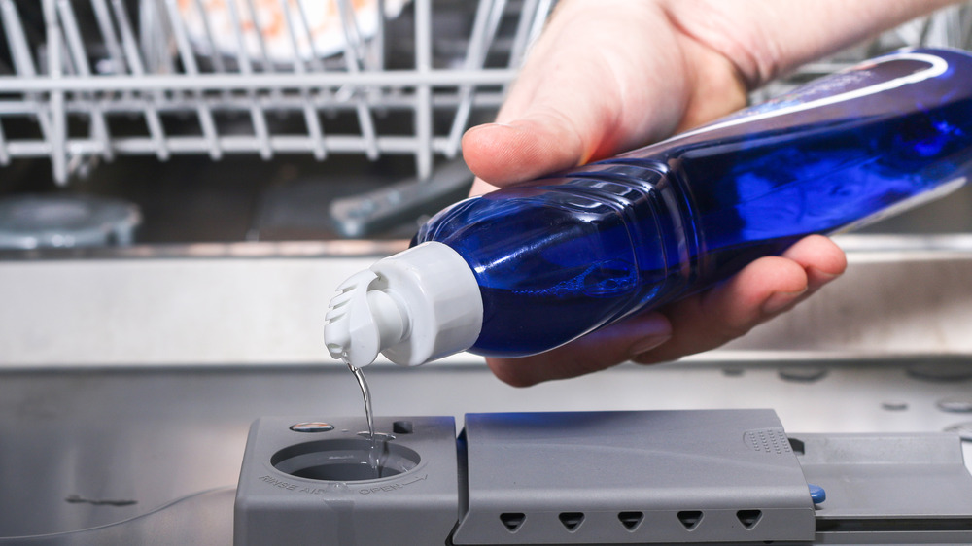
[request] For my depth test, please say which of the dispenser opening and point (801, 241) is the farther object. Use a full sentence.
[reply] Comparing how far the dispenser opening and point (801, 241) are from the camera, the farther is point (801, 241).
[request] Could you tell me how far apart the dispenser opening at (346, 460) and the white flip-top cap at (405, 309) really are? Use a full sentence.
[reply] The Euclidean distance from the dispenser opening at (346, 460) to the white flip-top cap at (405, 309) measures 0.056 metres.
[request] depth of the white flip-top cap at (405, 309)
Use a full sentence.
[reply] The white flip-top cap at (405, 309) is at a depth of 0.389 metres.
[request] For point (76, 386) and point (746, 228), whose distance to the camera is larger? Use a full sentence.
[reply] In this photo, of point (76, 386) and point (746, 228), the more distant one is point (76, 386).
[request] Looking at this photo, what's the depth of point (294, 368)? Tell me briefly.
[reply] Point (294, 368) lies at roughly 0.600 metres from the camera.
